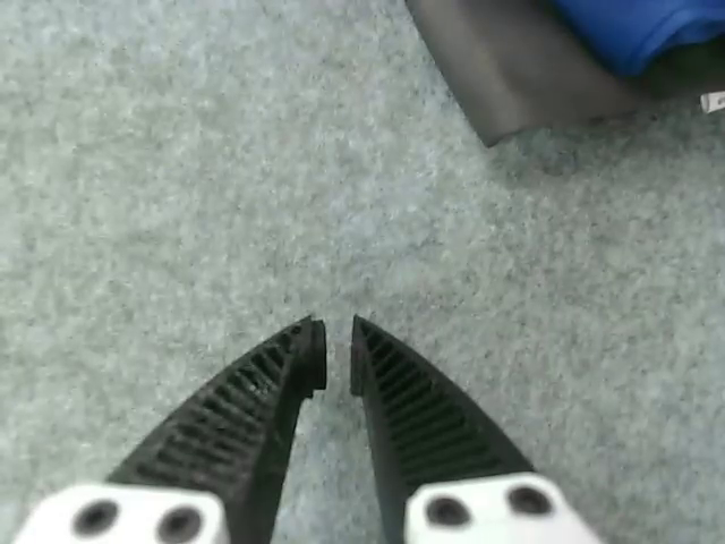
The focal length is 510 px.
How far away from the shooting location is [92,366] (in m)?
0.130

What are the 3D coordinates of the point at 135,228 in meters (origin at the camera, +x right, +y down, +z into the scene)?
(-0.057, -0.009, 0.133)

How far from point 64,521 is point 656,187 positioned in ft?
0.505

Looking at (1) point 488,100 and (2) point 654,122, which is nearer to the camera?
(1) point 488,100

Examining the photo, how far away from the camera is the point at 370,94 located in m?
0.140

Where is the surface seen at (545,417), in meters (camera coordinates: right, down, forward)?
(0.050, 0.040, 0.136)

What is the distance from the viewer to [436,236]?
0.139 m

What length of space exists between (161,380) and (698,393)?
5.61 inches

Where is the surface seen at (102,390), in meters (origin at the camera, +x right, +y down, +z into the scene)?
(-0.063, 0.031, 0.129)

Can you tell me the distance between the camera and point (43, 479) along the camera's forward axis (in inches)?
4.99

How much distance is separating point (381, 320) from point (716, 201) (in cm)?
10.0

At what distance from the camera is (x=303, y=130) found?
138mm

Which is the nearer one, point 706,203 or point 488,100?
point 488,100

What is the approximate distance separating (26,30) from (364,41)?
0.293 ft

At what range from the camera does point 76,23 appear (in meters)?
0.136

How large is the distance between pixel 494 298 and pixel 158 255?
8.9cm

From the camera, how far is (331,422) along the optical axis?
132 mm

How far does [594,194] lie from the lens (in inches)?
5.61

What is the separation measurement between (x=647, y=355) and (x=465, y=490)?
89mm

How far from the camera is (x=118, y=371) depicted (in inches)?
5.11
